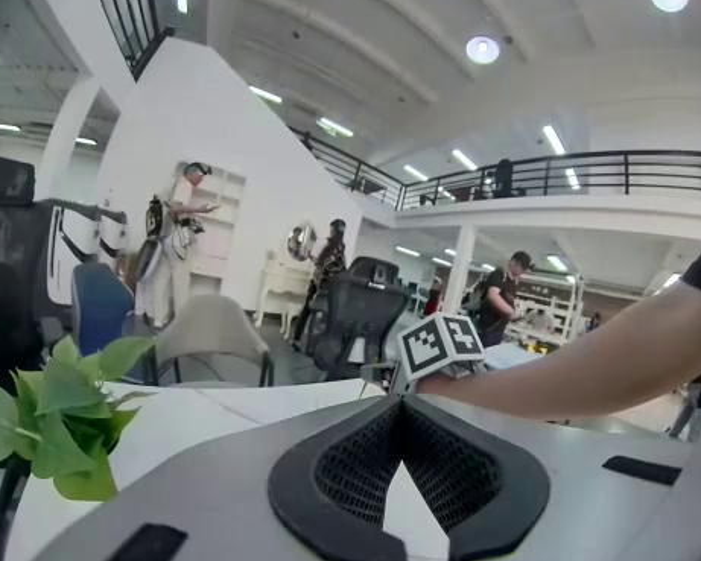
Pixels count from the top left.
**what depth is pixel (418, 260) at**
About 25.3ft.

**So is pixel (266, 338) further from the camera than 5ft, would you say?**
Yes.

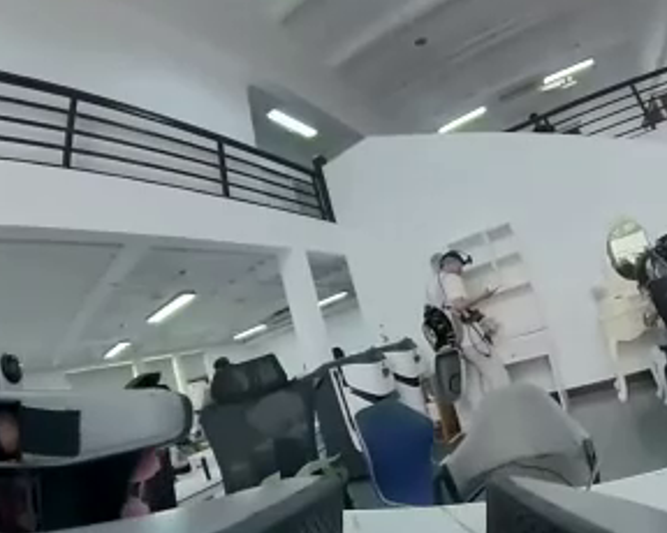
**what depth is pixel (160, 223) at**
About 9.1ft.

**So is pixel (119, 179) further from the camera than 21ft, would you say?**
No.

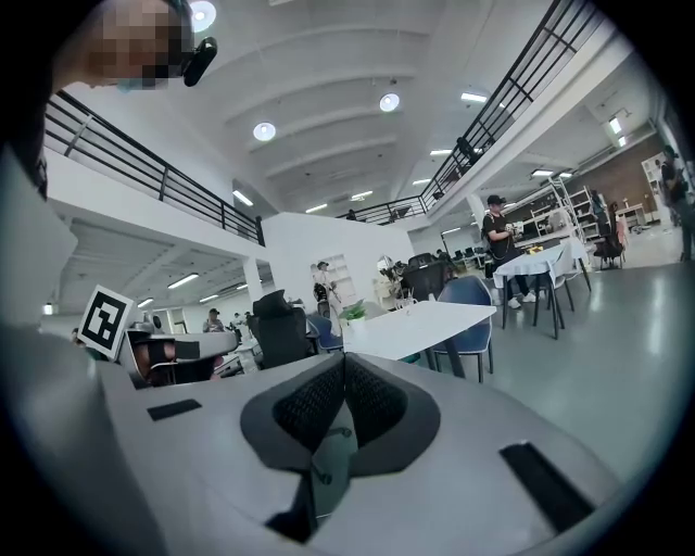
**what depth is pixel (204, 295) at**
About 18.3ft.

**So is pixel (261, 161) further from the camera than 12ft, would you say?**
Yes.

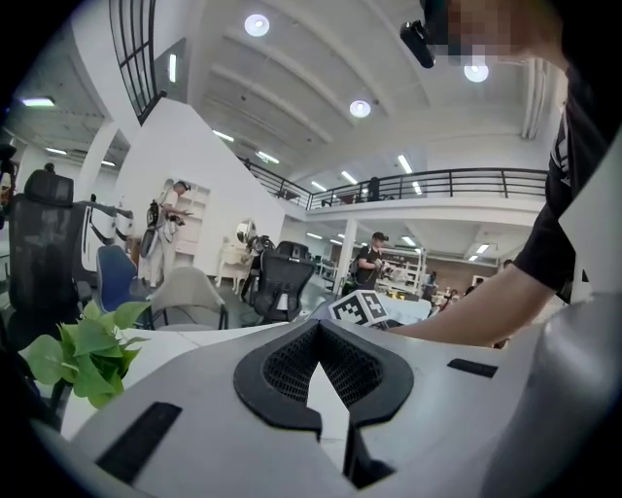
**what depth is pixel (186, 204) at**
About 7.3ft.

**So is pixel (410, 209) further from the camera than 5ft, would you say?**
Yes.

